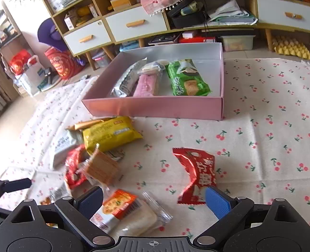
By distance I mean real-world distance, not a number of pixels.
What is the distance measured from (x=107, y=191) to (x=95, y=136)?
8.4 centimetres

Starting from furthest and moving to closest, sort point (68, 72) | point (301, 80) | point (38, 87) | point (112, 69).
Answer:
point (38, 87) → point (68, 72) → point (112, 69) → point (301, 80)

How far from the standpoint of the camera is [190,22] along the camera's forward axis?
0.893 m

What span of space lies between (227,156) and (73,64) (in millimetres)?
1543

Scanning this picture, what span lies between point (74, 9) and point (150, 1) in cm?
63.6

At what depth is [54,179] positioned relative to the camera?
27.0cm

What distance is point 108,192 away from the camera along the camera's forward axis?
0.734 feet

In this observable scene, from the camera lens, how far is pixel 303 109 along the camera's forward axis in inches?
8.74

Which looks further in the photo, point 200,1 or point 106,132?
point 200,1

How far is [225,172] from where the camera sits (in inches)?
7.93

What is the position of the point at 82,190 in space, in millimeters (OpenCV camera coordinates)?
(-107, 94, 235)

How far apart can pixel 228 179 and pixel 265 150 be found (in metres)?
0.068

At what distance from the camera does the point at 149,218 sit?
0.174 meters

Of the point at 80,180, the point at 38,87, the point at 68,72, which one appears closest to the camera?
the point at 80,180

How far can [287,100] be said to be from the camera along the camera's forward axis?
24.4cm

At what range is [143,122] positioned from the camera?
30.0cm

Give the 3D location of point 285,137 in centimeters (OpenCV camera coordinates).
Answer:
(18.6, 1.1, 20.4)

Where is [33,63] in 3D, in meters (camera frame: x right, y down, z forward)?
(-1.197, -0.654, 1.392)

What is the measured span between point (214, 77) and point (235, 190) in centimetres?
23.0

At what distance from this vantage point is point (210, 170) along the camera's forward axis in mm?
184

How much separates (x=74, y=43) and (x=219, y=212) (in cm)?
140.2

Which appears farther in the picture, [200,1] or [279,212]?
[200,1]

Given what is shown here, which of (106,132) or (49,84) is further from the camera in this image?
(49,84)
